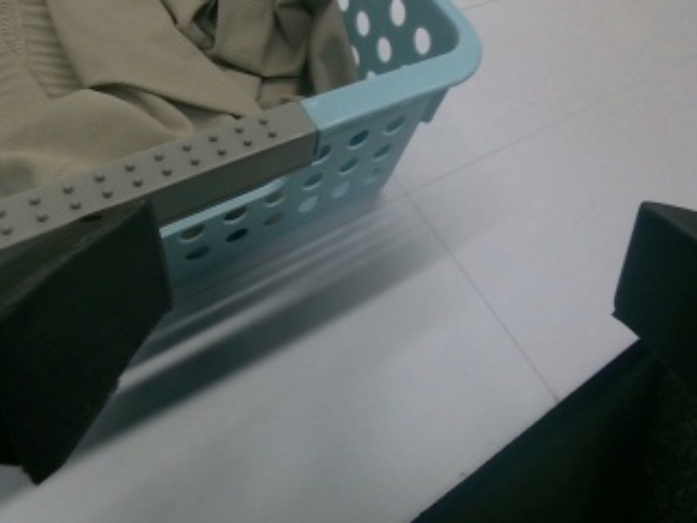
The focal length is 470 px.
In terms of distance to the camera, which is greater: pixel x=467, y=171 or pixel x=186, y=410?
pixel x=467, y=171
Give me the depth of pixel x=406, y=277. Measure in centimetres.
19.5
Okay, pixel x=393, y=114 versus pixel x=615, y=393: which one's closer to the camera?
pixel x=393, y=114
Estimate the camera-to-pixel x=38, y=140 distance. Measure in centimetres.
14.1
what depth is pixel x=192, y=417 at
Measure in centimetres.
15.9
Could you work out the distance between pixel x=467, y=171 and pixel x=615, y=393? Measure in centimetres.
11.6
